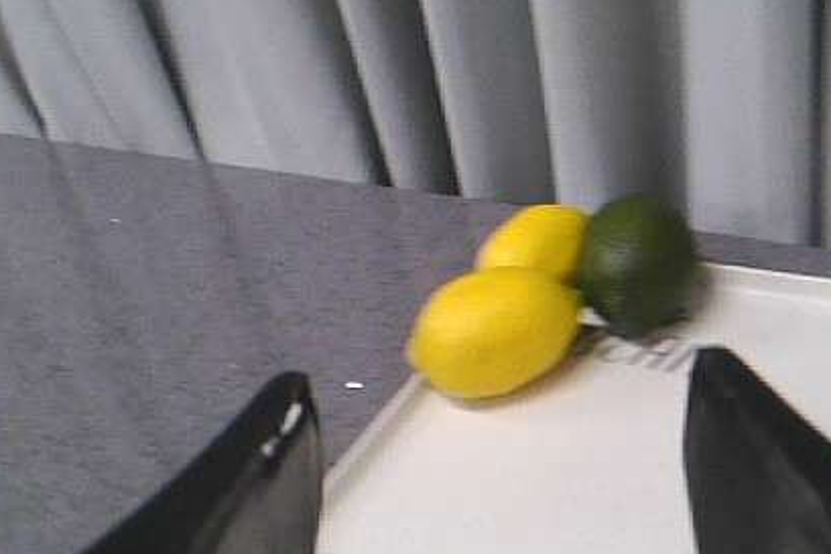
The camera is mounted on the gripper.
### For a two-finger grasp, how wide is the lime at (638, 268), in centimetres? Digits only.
6.6

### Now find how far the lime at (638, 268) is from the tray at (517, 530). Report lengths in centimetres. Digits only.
14.6

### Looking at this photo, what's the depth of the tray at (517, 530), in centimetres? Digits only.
44.8

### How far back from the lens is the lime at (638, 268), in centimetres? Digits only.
51.9

